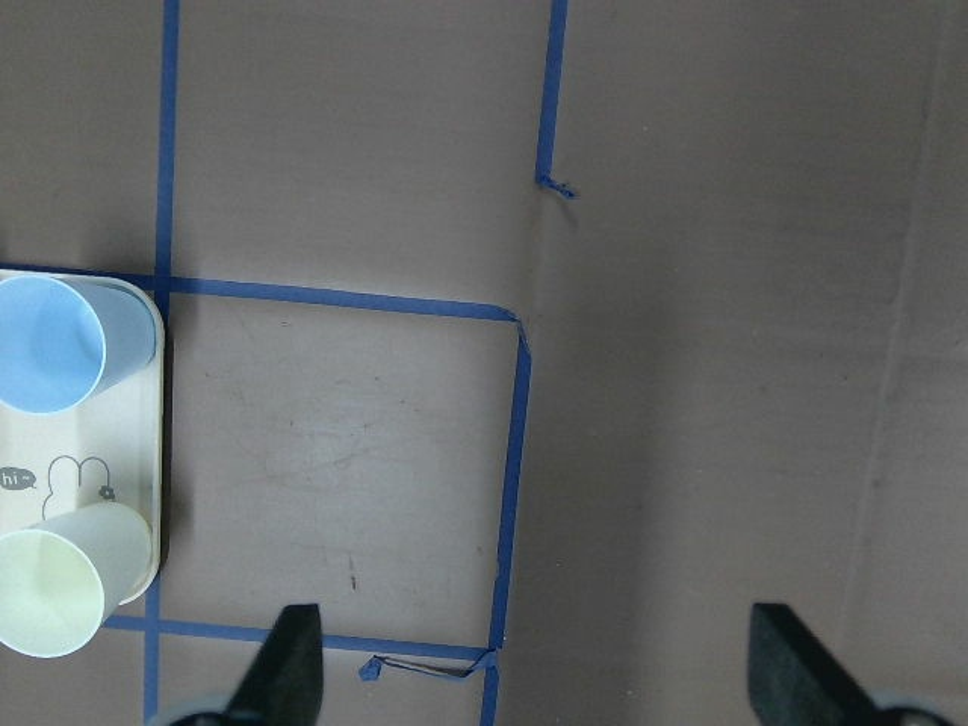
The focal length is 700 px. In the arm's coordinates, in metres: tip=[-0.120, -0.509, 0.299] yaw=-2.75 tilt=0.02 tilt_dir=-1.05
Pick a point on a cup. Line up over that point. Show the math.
Cup: pixel (46, 601)
Where the gripper would land: (511, 411)
Gap right in the image ≈ -0.296 m
Gap up in the image ≈ -0.109 m
Image right, in the arm's axes = (cos(yaw), sin(yaw)) = (cos(-2.75), sin(-2.75)) = (-0.924, -0.382)
Image up, in the arm's axes = (-sin(yaw), cos(yaw)) = (0.382, -0.924)
Move = gap right · image right + gap up · image up = -0.296 · (-0.924, -0.382) + (-0.109) · (0.382, -0.924) = (0.232, 0.214) m
New position = tip + move = (-0.120, -0.509) + (0.232, 0.214) = (0.112, -0.295) m
Length of the move = √(0.232² + 0.214²) = 0.316 m
Lined up before the move (within 0.02 m)? 0.316 ≥ 0.02, so no
